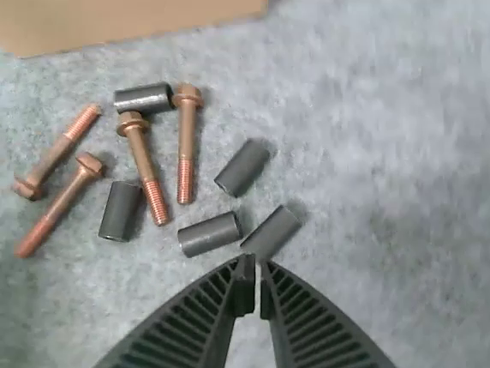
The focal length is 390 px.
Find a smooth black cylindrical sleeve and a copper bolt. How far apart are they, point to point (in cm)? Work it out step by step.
Smooth black cylindrical sleeve: at (219, 231), depth ≈ 21.7 cm
Copper bolt: at (29, 188), depth ≈ 23.6 cm
Gap in the image plane ≈ 11.9 cm
Depth gap = 23.6 − 21.7 = 1.9 cm
Total distance = √(gap in the image plane² + depth gap²) = √(11.9² + 1.9²) = 12.1 cm
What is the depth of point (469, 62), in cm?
24.4
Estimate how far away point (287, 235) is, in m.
0.217
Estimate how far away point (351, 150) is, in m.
0.237
